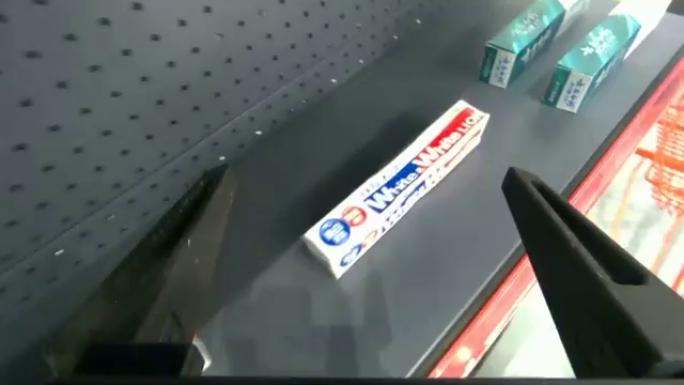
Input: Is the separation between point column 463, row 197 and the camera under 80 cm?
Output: Yes
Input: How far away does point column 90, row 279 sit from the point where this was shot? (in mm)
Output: Depth: 333 mm.
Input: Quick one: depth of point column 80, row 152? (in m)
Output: I'd say 0.283 m.
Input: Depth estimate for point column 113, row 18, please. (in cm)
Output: Roughly 24.9 cm from the viewpoint.
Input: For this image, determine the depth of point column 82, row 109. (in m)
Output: 0.266 m from the camera.
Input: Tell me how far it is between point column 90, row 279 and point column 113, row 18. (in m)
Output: 0.238 m
